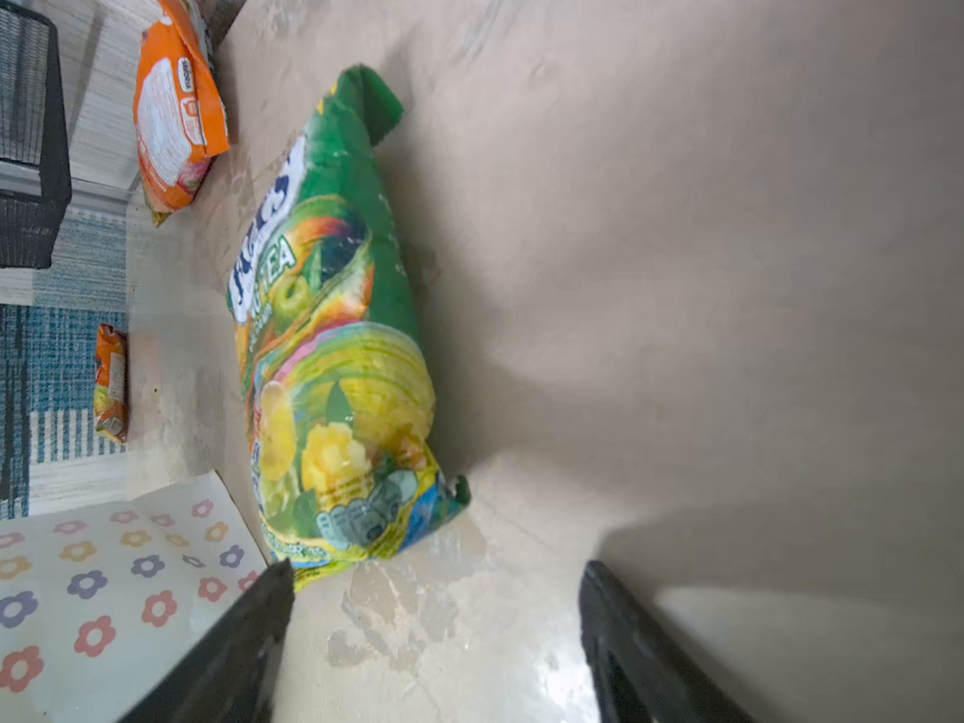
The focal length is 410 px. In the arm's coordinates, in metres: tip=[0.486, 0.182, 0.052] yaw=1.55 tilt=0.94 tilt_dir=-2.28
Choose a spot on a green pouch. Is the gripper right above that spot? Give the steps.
Green pouch: at (339, 350)
Spot straight below the gripper: (506, 553)
Error right in the image ≈ -0.026 m
Error up in the image ≈ 0.052 m
Image right, in the arm's axes = (cos(yaw), sin(yaw)) = (cos(1.55), sin(1.55)) = (0.021, 1.000)
Image up, in the arm's axes = (-sin(yaw), cos(yaw)) = (-1.000, 0.021)
Move = error right × image right + error up × image up = -0.026 × (0.021, 1.000) + 0.052 × (-1.000, 0.021) = (-0.053, -0.025) m
Goal = tip + move = (0.486, 0.182) + (-0.053, -0.025) = (0.433, 0.157) m
Distance to move = √((-0.053)² + (-0.025)²) = 0.059 m
Lined up (within 0.02 m)? 0.059 ≥ 0.02, so no
